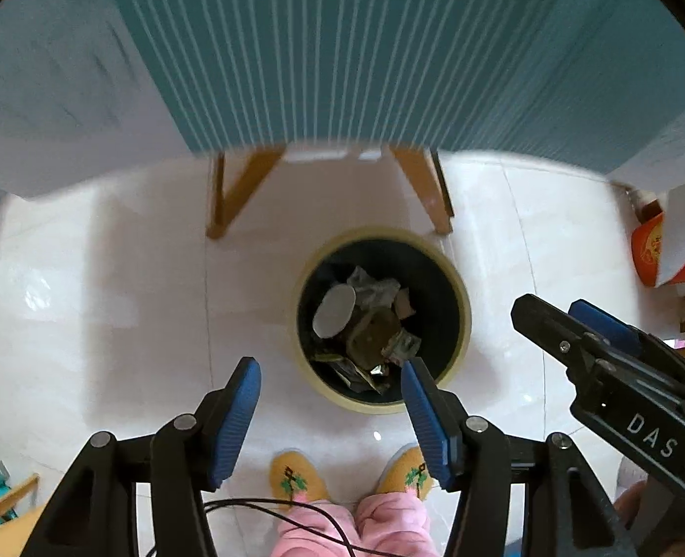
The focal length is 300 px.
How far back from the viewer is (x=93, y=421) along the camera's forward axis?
495 millimetres

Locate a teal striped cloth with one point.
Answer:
(378, 43)

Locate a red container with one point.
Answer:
(649,250)

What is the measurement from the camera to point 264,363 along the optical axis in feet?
1.873

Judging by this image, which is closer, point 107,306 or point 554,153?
point 554,153

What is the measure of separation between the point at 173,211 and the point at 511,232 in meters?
0.807

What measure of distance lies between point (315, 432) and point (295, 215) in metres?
0.450

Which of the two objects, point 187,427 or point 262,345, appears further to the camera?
point 262,345

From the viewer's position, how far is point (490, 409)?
577 mm

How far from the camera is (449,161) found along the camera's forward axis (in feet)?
2.235

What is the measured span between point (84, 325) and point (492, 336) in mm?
967

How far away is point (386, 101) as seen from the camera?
90mm

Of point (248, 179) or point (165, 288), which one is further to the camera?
point (165, 288)

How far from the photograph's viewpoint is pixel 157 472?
0.158 ft

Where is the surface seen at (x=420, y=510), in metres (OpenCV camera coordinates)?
(0.147, 0.416, 0.419)

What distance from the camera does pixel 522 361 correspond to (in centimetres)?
60.5

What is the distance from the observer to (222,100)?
0.080 metres

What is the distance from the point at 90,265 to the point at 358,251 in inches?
26.17

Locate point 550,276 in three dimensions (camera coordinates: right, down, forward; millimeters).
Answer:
(540, -10, 657)
